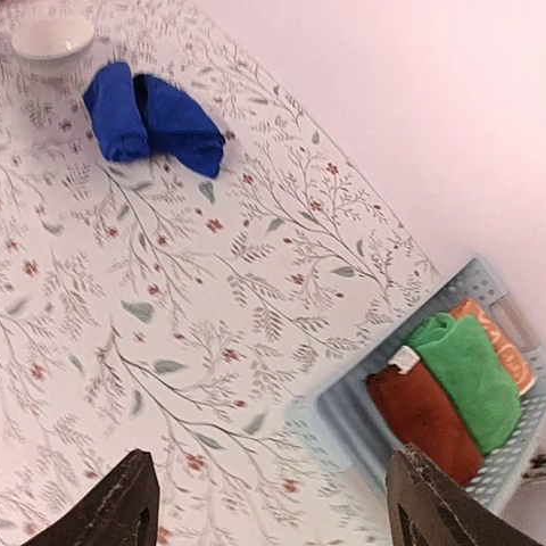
Query: Select the object farther from the gripper's fingertips: the red towel seen at (x=419, y=412) or the holey basket seen at (x=338, y=421).
Result: the red towel
Query: To reach the bright green cloth seen at (x=454, y=347), which way would the holey basket seen at (x=338, y=421) need to slide across the image, right or left?
Result: right
